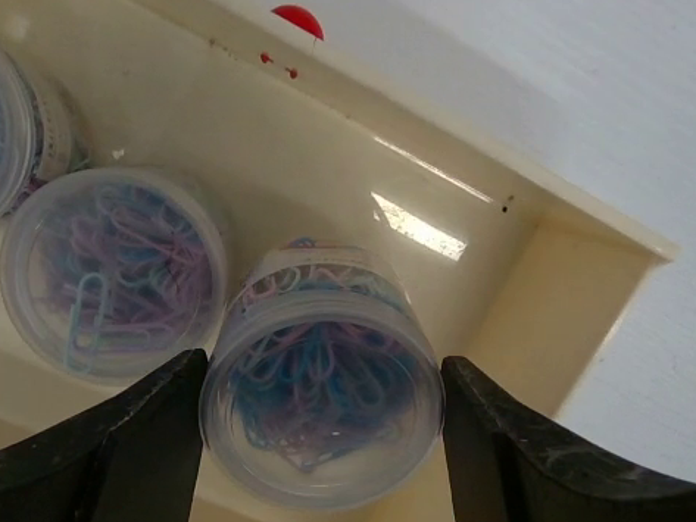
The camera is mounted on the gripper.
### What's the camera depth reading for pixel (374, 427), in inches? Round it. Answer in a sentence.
Pixel (374, 427) sits about 6 inches away.

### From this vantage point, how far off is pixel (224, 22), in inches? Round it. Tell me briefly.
Approximately 6 inches.

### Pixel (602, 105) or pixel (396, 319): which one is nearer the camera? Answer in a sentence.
Pixel (396, 319) sits closer.

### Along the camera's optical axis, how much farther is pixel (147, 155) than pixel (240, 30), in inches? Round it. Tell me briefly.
Roughly 2 inches farther from the camera.

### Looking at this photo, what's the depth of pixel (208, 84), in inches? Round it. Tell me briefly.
8 inches, roughly.

